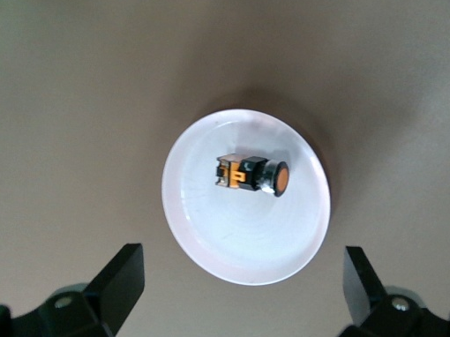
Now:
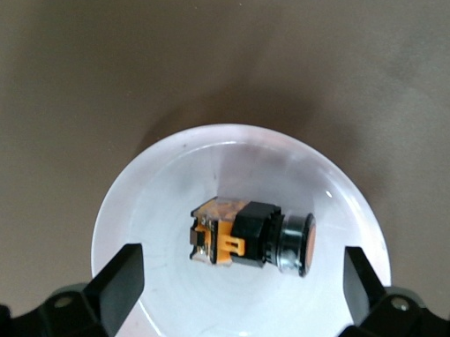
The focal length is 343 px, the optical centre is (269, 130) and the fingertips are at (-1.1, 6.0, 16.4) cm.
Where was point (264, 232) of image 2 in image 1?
[255, 169]
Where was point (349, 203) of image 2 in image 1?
[311, 159]
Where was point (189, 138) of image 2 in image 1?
[218, 117]
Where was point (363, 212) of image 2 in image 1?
[317, 164]
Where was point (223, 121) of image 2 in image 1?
[239, 107]
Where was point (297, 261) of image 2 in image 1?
[271, 185]
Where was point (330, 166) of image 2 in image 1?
[298, 137]
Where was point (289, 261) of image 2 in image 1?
[268, 185]
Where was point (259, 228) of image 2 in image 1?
[253, 166]
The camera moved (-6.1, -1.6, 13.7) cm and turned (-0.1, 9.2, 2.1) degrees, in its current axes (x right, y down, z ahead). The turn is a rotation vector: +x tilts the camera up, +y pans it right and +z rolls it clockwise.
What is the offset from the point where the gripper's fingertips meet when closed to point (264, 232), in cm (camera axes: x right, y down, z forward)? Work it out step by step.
In image 1: (255, 169)
Lens distortion: small
Without the rotation = (255, 169) rotated by (0.1, -9.2, -2.1) degrees = (200, 171)
Shift in x = 200 - 264 = -64 px
Pixels from centre = 200 - 269 = -69 px
Depth = (focal length * move right - pixels from centre * move ahead) / shift = (343 * (-6.1) - (-69) * 13.7) / (-64) = (-2092.3 - (-945.3)) / (-64) = -1147 / (-64) = 17.9 cm
Right of the camera = (x - centre x) * depth / focal length = (264 - 269) * 17.9 / 343 = -0.3 cm
Down from the camera = (y - centre y) * depth / focal length = (232 - 130) * 17.9 / 343 = 5.3 cm
Offset = (right, down, depth) - fingertips = (-0.3, 5.3, 17.9) - (-1.1, 6.0, 16.4) = (0.8, -0.7, 1.5) cm
If I closed now, would that point be between the fingertips? maybe
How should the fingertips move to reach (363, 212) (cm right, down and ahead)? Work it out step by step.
In image 1: (317, 164)
Lens distortion: small
Without the rotation = (317, 164) rotated by (0.1, -9.2, -2.1) degrees = (263, 162)
Shift in x = 263 - 363 = -100 px
Pixels from centre = 263 - 269 = -6 px
Depth = (focal length * move right - pixels from centre * move ahead) / shift = (343 * (-6.1) - (-6) * 13.7) / (-100) = (-2092.3 - (-82.2)) / (-100) = -2010.1 / (-100) = 20.1 cm
Right of the camera = (x - centre x) * depth / focal length = (363 - 269) * 20.1 / 343 = 5.5 cm
Down from the camera = (y - centre y) * depth / focal length = (212 - 130) * 20.1 / 343 = 4.8 cm
Offset = (right, down, depth) - fingertips = (5.5, 4.8, 20.1) - (-1.1, 6.0, 16.4) = (6.6, -1.2, 3.7) cm
If I closed now, would that point be between the fingertips? no
